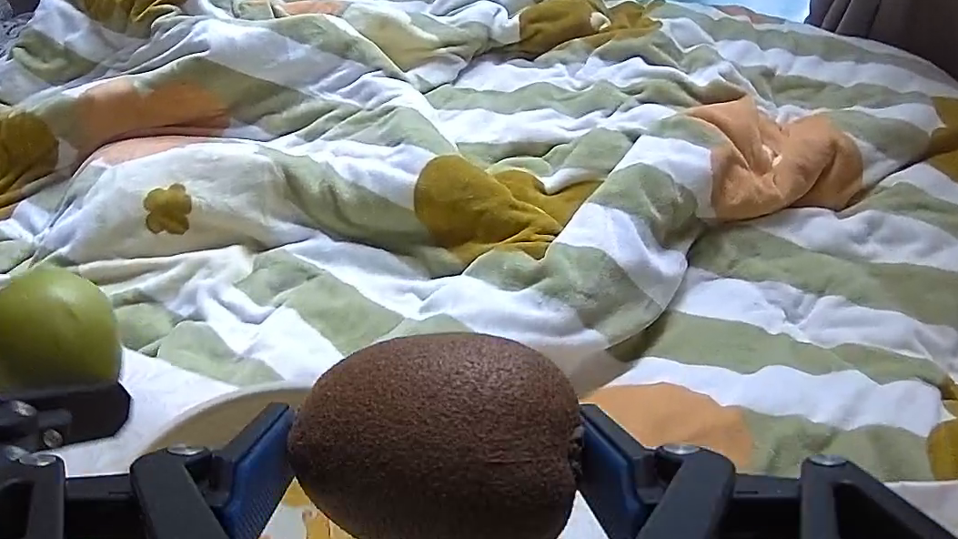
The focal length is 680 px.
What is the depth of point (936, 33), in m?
0.909
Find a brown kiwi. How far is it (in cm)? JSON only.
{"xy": [438, 448], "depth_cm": 11.0}
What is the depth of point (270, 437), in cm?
11.6
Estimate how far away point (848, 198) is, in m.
0.657
